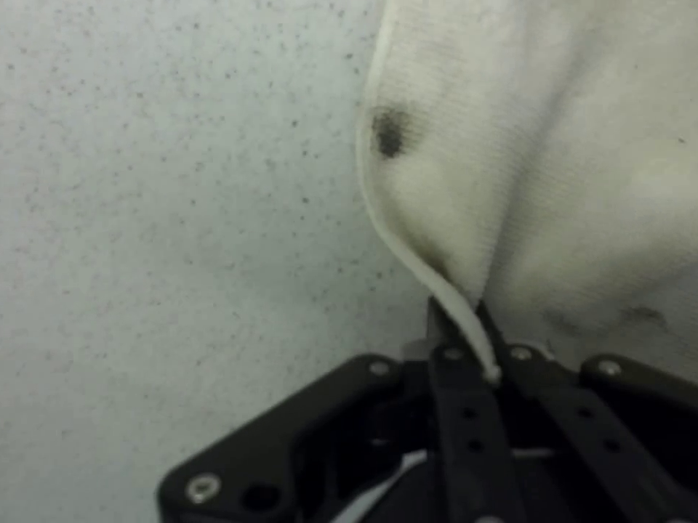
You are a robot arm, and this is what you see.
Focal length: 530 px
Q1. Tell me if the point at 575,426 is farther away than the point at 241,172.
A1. no

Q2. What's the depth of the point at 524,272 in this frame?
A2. 19.2 centimetres

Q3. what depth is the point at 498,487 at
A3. 7.7 centimetres

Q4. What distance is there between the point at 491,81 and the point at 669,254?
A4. 8.2 centimetres

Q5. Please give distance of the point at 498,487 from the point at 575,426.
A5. 2.4 centimetres

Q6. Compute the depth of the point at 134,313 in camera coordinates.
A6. 24.0 centimetres

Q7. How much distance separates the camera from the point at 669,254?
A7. 17.4 centimetres

